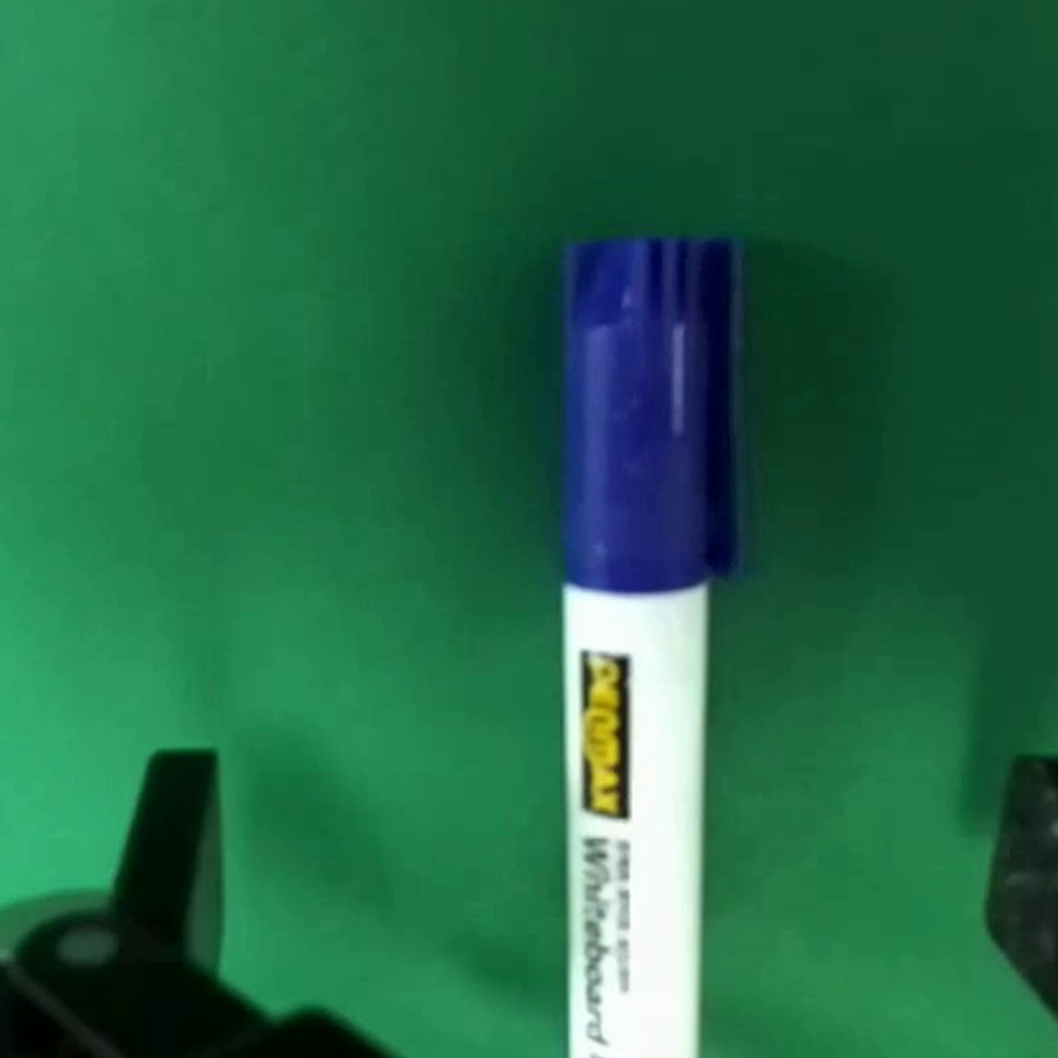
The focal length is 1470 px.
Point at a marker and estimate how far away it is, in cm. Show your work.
Pixel: (651, 284)
Edge pixels: (563, 681), (705, 681)
Span in the image = 705 − 563 = 142 px
Real span ≈ 1.6 cm
Distance = focal length × real span / span in the image = 1470 × 1.6 / 142 = 16.6 cm
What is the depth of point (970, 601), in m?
0.171
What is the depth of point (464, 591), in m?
0.175
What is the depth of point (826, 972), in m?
0.185
